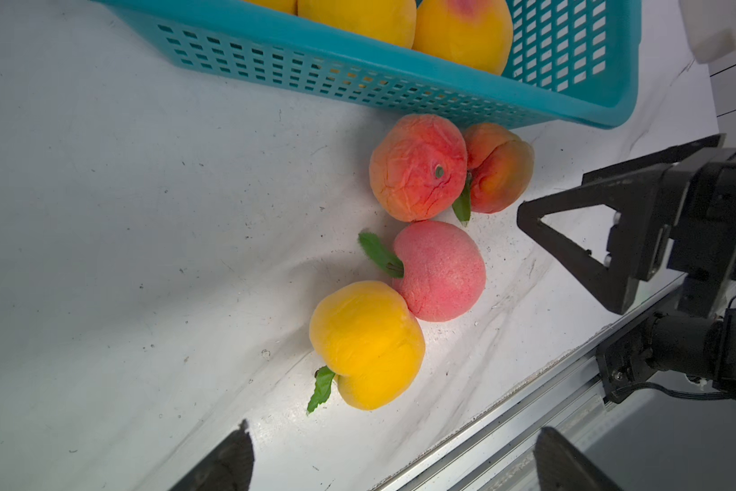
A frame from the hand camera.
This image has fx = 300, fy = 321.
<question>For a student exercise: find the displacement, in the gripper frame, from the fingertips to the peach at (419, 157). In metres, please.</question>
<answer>right: 0.023 m; up: 0.060 m; forward: 0.138 m</answer>
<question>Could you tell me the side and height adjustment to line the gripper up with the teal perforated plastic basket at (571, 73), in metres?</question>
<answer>right: 0.150 m; up: 0.110 m</answer>
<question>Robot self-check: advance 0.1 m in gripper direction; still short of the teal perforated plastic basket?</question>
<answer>yes</answer>
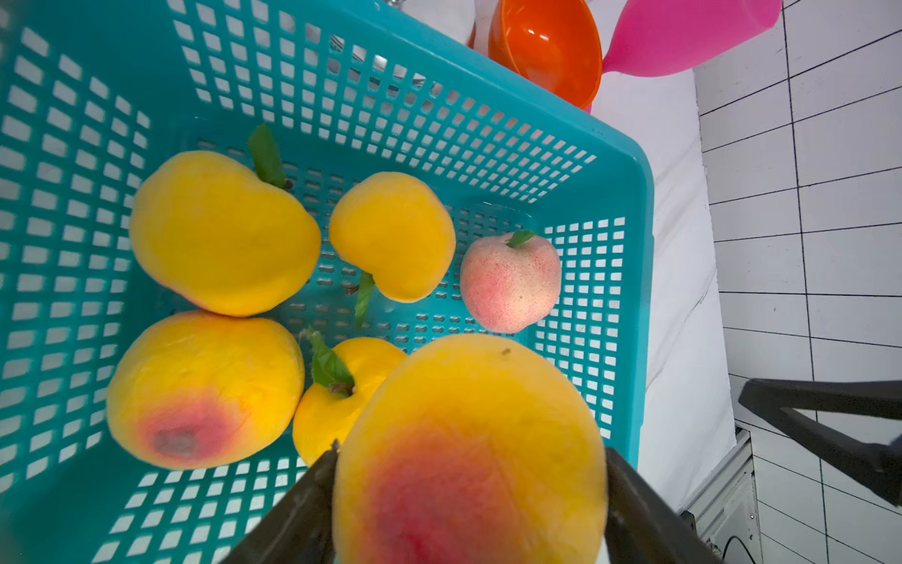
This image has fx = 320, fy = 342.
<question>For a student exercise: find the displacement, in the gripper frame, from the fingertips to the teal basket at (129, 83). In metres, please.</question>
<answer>left: 0.161 m; up: 0.099 m; forward: 0.115 m</answer>
